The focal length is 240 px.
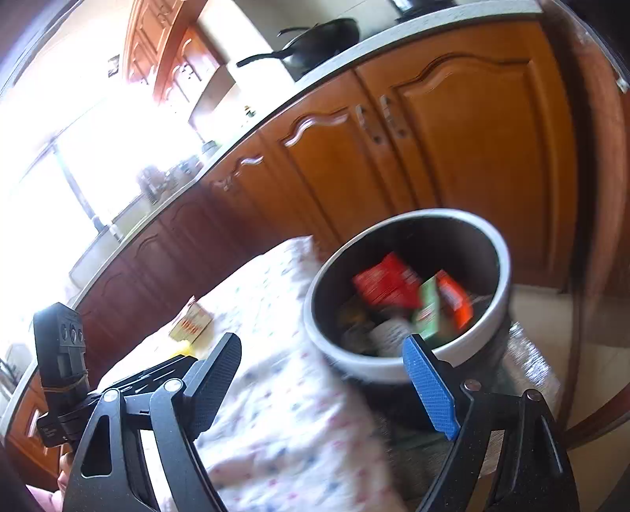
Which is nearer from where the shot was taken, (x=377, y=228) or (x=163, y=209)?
(x=377, y=228)

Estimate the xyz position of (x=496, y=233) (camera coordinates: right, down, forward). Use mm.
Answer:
(153, -31, 168)

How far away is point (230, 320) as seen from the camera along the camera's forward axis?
34.7cm

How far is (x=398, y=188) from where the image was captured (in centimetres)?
59.0

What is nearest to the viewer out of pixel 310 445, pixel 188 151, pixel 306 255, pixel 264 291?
pixel 310 445

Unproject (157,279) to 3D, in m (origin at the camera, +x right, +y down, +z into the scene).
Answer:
(-1.020, 0.059, 1.282)

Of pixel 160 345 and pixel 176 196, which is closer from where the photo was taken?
pixel 160 345

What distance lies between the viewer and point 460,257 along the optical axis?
23.7cm

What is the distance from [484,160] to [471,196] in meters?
0.10

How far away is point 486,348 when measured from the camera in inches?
5.58

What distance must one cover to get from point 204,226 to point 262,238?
44.6 cm

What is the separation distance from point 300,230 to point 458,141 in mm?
757

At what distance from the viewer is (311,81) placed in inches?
18.17

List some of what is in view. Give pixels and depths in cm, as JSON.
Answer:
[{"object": "red-and-white carton", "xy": [191, 322], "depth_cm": 36.0}, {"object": "white-rimmed bin", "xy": [505, 271], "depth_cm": 13.8}]

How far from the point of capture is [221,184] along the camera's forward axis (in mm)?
1179

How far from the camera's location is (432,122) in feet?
1.31

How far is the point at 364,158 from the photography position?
0.58m

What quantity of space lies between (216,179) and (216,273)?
638 mm
